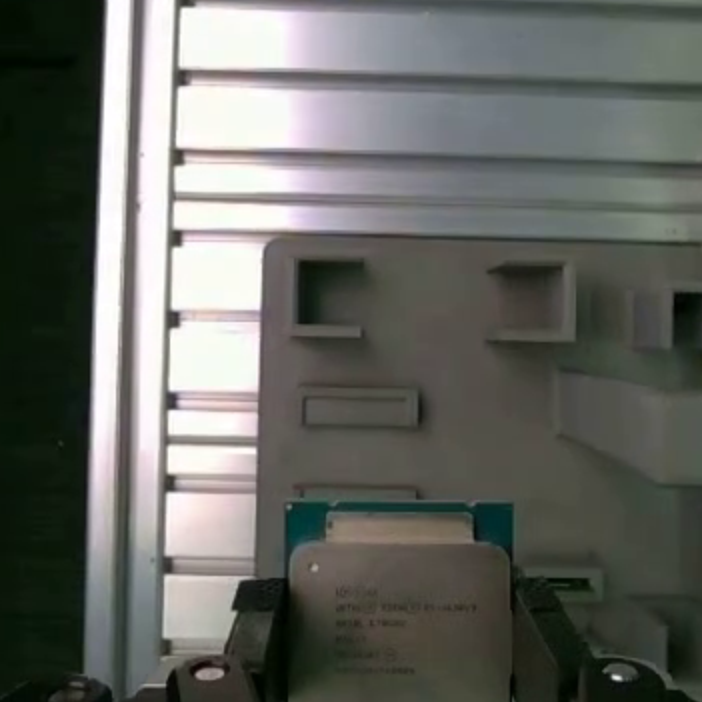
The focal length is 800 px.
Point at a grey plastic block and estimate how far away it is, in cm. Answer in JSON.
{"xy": [679, 439], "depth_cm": 24.4}
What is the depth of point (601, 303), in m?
0.39
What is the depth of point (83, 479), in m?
1.20
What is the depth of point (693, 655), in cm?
35.7
